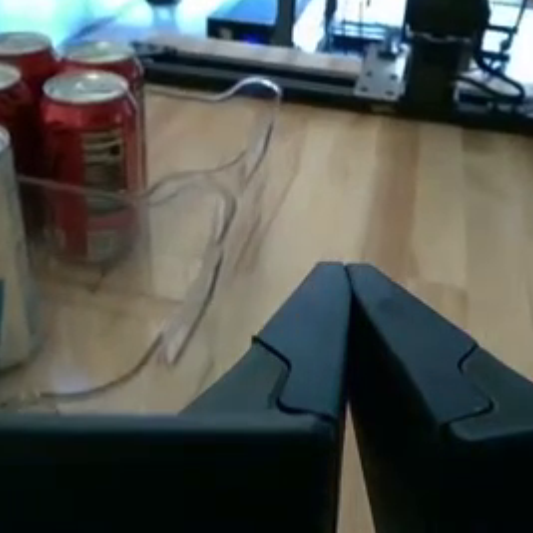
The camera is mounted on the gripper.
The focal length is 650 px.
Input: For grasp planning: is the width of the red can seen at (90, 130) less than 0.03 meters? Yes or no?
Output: no
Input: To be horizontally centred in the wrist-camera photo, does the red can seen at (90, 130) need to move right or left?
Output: right
